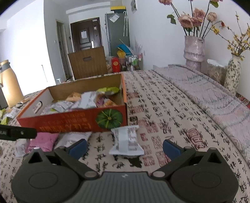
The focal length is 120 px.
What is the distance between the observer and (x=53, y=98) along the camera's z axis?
444 millimetres

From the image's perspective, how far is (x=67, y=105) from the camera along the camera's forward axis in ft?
1.07

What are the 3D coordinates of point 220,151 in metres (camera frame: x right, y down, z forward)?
(0.206, 0.085, 0.178)

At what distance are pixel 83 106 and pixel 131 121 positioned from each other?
0.407ft

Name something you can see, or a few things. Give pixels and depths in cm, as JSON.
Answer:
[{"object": "grey fridge", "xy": [117, 31], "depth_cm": 245.0}]

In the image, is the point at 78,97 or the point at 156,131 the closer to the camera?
the point at 156,131

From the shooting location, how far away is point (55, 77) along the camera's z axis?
2439mm

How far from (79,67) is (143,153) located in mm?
1145

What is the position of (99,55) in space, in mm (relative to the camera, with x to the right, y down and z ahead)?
(-281, -618, 1115)

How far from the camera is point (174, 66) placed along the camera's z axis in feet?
2.17

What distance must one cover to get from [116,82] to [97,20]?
4658 millimetres

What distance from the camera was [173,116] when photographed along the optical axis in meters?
0.29

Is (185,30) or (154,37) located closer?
(185,30)

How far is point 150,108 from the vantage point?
0.34m

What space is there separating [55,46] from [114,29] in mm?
1657

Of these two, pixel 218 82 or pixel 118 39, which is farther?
pixel 118 39

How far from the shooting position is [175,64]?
67.9 centimetres

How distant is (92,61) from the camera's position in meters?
1.11
